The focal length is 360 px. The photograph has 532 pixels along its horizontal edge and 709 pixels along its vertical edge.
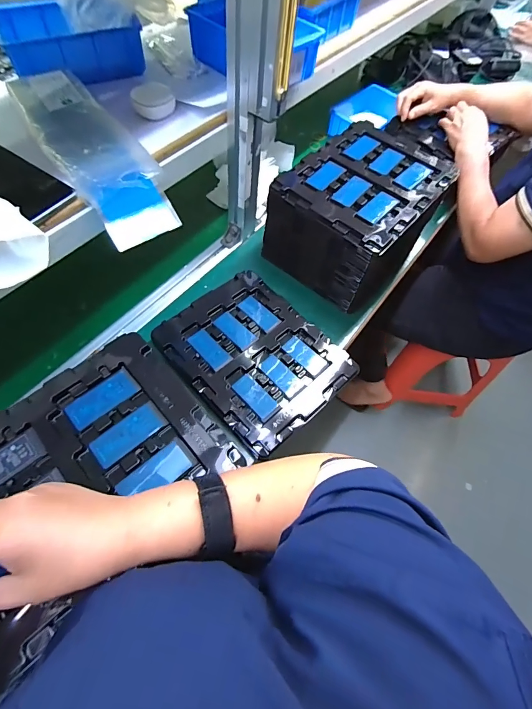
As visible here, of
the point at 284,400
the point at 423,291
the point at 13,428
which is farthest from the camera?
the point at 423,291

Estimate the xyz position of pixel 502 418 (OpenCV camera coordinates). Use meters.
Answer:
(0.931, 0.252, 1.400)

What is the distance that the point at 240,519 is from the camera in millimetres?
275

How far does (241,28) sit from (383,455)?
1.404 metres

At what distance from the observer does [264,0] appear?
41.0cm

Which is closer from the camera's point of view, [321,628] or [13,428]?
[321,628]

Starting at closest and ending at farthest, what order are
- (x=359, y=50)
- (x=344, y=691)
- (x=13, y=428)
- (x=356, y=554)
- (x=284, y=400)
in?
(x=344, y=691)
(x=356, y=554)
(x=13, y=428)
(x=284, y=400)
(x=359, y=50)

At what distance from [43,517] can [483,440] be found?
1562mm

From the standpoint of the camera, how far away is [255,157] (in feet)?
1.984

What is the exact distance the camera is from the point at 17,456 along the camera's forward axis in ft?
1.194

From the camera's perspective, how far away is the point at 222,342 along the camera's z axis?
1.928 ft

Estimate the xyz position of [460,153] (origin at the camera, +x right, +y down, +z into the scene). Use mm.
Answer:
(429, -444, 785)

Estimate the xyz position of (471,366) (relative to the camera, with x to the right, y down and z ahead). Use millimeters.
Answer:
(789, 47, 1365)

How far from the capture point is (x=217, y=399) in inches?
21.05

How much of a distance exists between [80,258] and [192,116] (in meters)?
0.315

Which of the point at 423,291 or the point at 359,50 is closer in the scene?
the point at 359,50

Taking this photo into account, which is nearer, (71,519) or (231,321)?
(71,519)

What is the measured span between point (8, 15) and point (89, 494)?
76.9 centimetres

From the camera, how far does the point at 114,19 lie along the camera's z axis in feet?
1.893

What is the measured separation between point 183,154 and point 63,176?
0.163m

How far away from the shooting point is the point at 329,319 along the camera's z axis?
0.666 meters

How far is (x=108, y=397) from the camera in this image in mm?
399

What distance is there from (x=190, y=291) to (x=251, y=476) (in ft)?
1.444
